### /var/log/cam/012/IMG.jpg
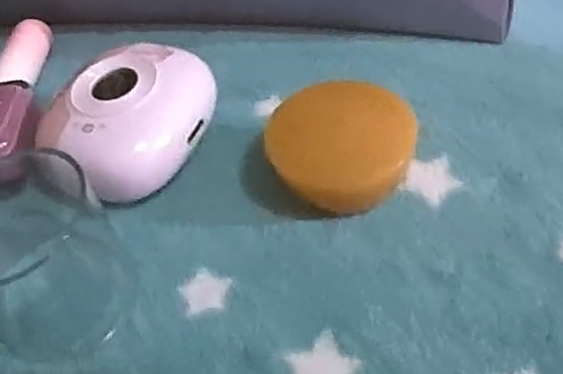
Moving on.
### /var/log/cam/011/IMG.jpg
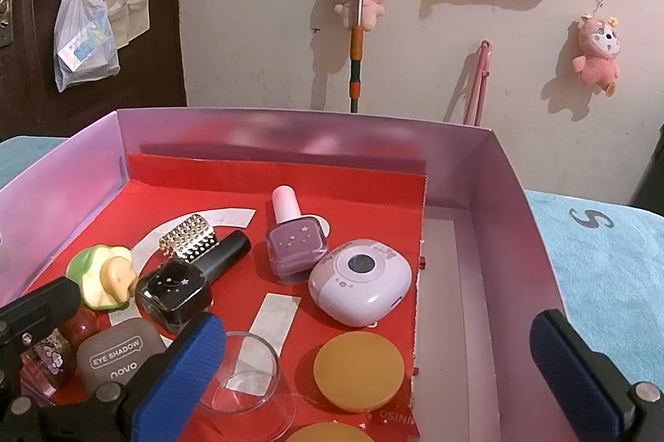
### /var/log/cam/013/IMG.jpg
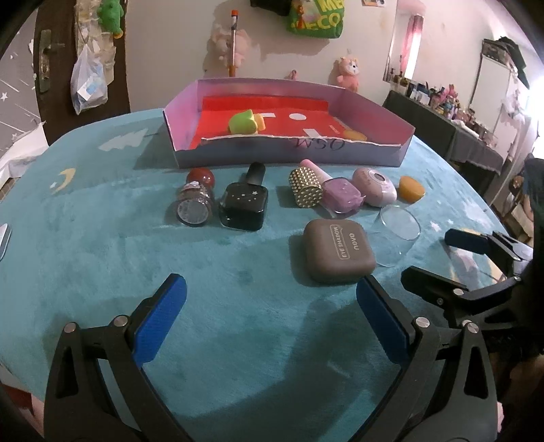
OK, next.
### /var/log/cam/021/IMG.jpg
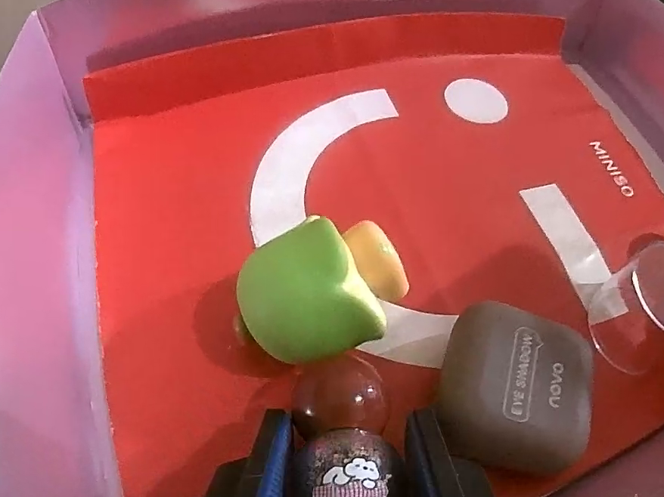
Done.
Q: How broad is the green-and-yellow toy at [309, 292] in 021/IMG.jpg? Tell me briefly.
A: Probably around 4.6cm.
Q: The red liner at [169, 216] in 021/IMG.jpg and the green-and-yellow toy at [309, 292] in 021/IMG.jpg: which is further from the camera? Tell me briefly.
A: Probably the red liner.
